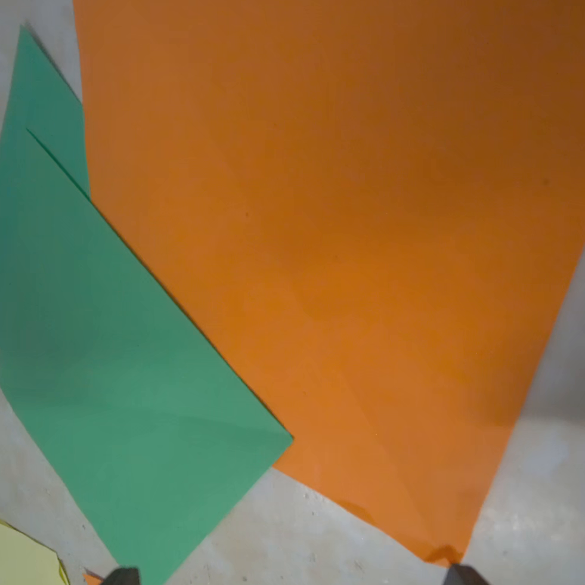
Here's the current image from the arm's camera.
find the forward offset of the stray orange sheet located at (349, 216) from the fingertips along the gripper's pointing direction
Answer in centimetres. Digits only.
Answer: 6.6
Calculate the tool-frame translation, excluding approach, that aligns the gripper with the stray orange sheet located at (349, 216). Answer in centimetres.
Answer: right 1.6, up 6.5
